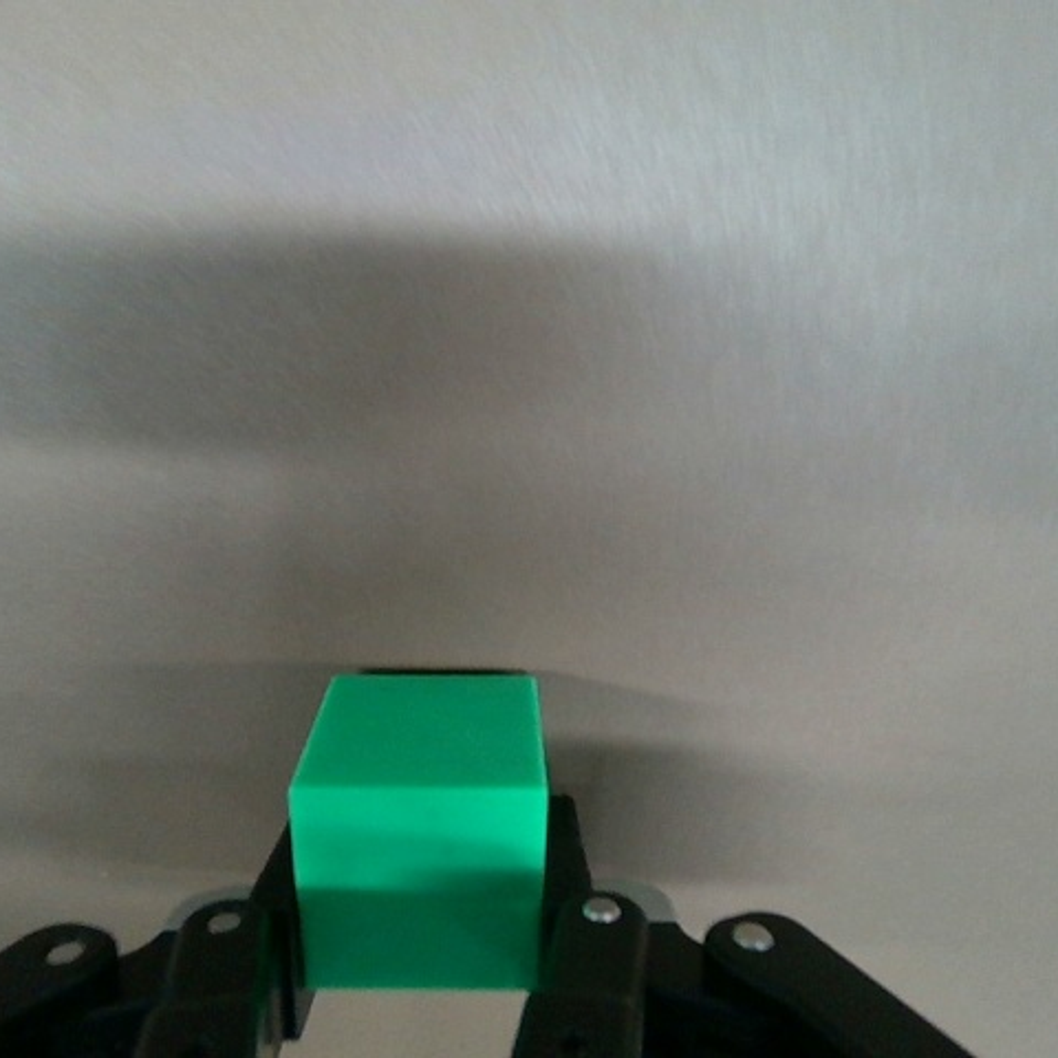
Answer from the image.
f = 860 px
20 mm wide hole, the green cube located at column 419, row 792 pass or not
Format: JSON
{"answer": false}
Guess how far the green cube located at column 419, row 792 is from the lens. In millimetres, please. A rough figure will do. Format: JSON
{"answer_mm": 112}
